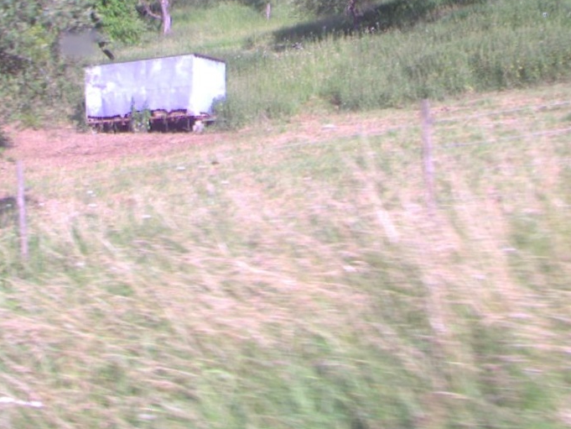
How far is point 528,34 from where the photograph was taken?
87.2ft

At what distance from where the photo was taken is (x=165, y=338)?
4736 mm

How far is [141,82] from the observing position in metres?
28.9

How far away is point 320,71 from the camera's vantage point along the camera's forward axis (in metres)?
31.4

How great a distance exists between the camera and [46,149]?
27.4m

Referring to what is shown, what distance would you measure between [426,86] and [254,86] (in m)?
7.70

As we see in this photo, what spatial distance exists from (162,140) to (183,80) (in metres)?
2.57

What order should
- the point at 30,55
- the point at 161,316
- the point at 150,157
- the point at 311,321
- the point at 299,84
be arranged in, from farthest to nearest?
the point at 299,84 → the point at 150,157 → the point at 30,55 → the point at 161,316 → the point at 311,321

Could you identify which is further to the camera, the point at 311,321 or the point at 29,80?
the point at 29,80

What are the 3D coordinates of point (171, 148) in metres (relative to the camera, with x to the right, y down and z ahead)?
(-3.53, -1.98, 25.40)

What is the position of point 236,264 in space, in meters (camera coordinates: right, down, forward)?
(-0.32, 0.32, 5.43)

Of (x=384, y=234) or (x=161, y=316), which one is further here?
(x=384, y=234)

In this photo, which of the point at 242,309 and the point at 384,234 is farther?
the point at 384,234

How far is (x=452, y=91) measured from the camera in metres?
25.6

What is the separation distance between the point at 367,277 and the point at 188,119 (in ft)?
78.1

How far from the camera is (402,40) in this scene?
31429mm

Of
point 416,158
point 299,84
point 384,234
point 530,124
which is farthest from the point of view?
point 299,84

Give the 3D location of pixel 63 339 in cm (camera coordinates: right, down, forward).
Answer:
(-135, 73, 500)

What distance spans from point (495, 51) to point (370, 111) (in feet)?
14.3

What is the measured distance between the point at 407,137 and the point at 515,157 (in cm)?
598

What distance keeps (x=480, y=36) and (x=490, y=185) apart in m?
17.5

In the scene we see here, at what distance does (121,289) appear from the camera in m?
5.66

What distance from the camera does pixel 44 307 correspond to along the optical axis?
527 centimetres
